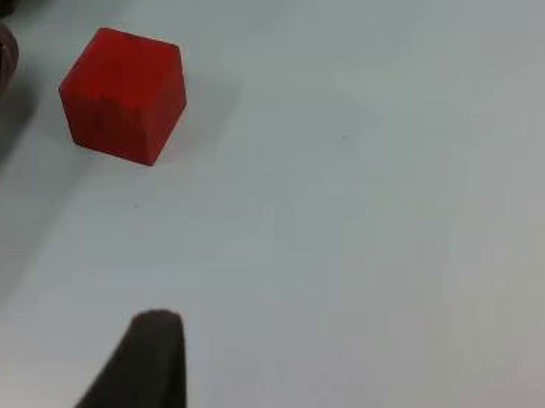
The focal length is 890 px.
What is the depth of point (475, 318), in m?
0.421
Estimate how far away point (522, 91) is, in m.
0.510
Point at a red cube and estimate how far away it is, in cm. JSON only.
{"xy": [123, 94], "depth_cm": 45.7}
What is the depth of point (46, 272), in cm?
44.8
